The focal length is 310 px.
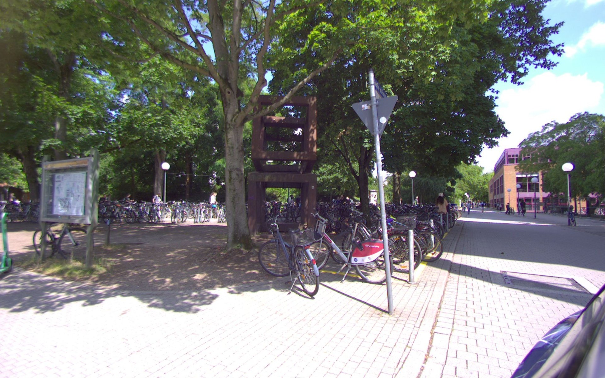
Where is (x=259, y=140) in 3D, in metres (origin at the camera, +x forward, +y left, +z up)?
(12.55, 1.55, 1.75)

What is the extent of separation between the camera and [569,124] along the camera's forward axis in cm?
4438

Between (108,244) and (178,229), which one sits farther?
(178,229)

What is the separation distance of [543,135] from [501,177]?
2644 centimetres

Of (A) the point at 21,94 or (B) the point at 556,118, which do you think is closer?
(A) the point at 21,94

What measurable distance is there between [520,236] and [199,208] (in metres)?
15.6

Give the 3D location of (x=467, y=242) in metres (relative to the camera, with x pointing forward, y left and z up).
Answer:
(9.44, -5.10, -1.65)

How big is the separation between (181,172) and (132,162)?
11.7 metres

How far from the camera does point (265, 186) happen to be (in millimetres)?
14504

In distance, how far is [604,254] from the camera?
7984 millimetres

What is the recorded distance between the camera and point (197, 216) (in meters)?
17.9

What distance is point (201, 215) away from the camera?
17.8m

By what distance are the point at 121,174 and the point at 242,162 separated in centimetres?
3178

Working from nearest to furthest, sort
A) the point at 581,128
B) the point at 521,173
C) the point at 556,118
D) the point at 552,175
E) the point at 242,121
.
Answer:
the point at 242,121, the point at 552,175, the point at 556,118, the point at 581,128, the point at 521,173

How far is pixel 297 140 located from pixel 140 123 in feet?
22.5

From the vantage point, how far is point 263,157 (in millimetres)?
10478

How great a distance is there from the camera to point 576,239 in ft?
37.6

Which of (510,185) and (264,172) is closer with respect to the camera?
(264,172)

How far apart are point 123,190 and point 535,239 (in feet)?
123

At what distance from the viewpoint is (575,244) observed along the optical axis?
9.74 m

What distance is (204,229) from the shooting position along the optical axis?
546 inches

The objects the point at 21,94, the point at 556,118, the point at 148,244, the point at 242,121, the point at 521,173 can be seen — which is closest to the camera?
the point at 242,121

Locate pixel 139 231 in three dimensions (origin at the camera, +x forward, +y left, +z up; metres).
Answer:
(13.09, 6.66, -1.86)
